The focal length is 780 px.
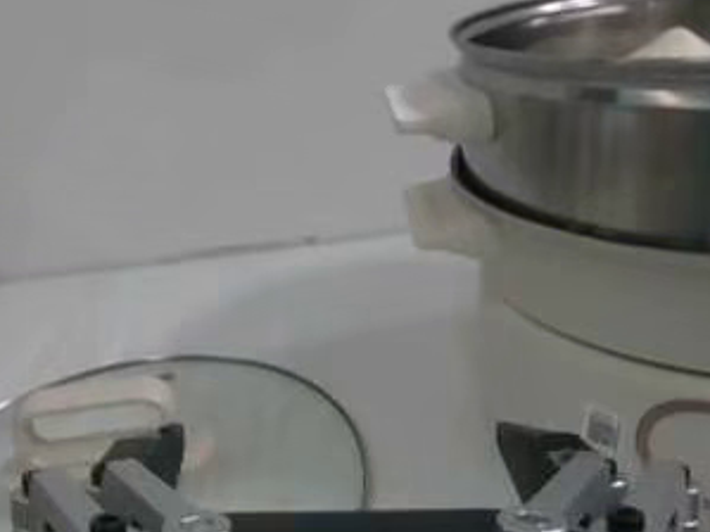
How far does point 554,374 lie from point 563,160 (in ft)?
0.351

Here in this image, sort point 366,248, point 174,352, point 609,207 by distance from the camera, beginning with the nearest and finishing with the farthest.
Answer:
point 609,207 < point 174,352 < point 366,248

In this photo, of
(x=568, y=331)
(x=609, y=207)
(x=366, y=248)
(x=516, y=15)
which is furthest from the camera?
(x=366, y=248)

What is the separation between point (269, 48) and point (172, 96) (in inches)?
3.73

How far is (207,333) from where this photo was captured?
597 millimetres

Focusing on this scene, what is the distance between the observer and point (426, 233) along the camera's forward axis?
40.9 centimetres

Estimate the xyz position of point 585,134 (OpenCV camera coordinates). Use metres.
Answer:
(0.091, -0.052, 0.316)

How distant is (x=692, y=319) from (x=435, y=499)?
6.46 inches

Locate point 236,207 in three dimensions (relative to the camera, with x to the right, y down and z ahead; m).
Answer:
(-0.111, -0.054, 0.718)

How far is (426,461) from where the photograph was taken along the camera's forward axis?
1.434 ft

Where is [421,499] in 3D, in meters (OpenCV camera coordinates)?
(0.034, 0.122, 0.411)

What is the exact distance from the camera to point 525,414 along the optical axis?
406 mm

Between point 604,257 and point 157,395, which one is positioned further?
point 157,395

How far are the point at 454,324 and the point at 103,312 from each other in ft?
0.963

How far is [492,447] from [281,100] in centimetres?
37.0

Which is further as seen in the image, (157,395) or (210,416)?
(210,416)

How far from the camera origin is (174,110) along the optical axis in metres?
0.676

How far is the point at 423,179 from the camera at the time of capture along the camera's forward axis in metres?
0.721

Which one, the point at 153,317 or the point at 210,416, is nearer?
the point at 210,416

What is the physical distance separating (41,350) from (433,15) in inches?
16.67

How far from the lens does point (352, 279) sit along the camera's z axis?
2.174ft

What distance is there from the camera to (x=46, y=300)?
676 millimetres

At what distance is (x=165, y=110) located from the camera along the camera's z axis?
675mm
